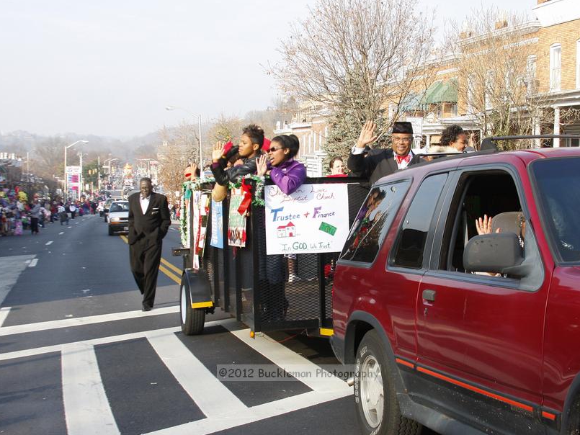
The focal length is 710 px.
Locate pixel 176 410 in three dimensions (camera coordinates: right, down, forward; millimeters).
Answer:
(-955, 1628, 6045)

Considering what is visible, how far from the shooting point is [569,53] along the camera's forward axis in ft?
89.3

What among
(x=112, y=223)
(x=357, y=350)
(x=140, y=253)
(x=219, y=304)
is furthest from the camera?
(x=112, y=223)

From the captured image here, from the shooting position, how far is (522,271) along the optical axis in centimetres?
331

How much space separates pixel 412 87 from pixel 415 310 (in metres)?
22.1

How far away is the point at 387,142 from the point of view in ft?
85.5

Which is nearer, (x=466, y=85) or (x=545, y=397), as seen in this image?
(x=545, y=397)

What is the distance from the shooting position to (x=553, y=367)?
3038 millimetres

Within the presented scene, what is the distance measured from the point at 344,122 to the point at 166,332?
58.4ft

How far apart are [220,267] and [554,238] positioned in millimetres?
5456

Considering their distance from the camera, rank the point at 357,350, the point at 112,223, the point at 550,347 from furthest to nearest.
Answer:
the point at 112,223 > the point at 357,350 > the point at 550,347

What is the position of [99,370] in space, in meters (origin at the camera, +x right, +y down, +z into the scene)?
(-2.02, 1.62, 7.57)

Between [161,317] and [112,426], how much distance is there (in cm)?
514

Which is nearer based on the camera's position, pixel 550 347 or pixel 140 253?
pixel 550 347

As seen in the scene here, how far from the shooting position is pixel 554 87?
1033 inches

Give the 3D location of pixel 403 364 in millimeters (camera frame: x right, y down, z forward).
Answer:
(688, 891, 4329)

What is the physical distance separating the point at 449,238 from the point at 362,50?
21466 millimetres

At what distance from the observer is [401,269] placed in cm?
450

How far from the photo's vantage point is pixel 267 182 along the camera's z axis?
22.5 feet

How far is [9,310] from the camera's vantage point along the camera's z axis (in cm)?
1192

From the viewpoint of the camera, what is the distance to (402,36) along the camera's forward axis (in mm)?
24761

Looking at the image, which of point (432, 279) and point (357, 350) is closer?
point (432, 279)

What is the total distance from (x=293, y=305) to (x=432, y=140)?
29.5m
